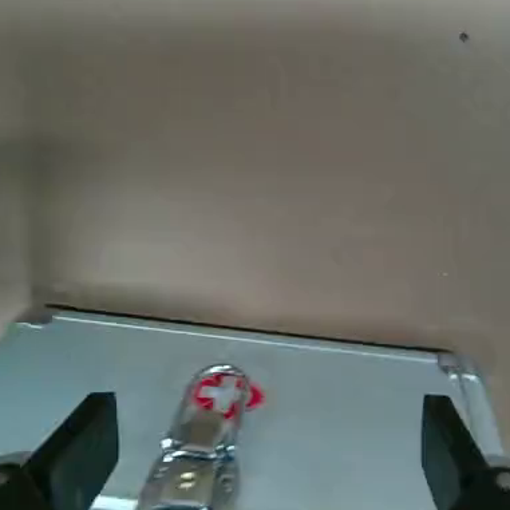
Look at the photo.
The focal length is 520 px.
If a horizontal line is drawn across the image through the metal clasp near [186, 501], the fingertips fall above it.
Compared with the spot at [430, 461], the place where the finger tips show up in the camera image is higher.
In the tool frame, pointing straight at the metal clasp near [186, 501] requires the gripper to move down.
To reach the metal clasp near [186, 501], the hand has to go left.
